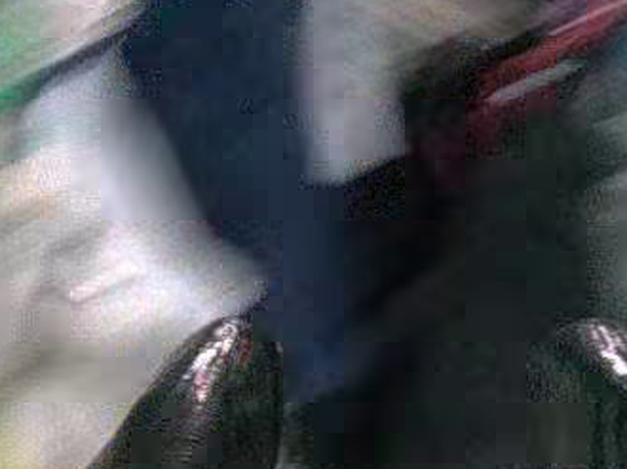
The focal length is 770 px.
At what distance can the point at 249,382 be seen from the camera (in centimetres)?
8.4

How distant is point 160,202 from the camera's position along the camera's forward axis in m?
0.511

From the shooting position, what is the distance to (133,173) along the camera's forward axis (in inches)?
19.93

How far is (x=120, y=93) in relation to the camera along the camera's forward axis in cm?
48.5

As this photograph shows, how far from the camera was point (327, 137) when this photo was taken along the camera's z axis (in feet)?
1.519

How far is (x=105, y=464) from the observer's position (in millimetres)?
68

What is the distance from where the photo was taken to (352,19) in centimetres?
46.7

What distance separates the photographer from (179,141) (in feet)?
1.599

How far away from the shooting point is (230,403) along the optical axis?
7.8cm
